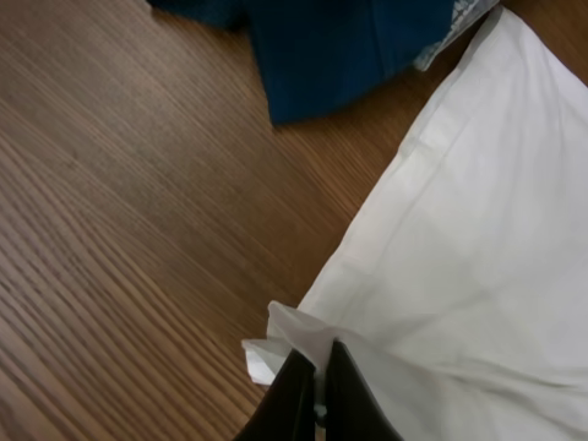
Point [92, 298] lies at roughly 25.4 cm from the camera.
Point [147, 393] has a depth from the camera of 25.8 cm.
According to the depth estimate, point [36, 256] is 25.0 cm from the camera.
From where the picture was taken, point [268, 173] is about 27.0 cm away.
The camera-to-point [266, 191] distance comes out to 26.9 cm.
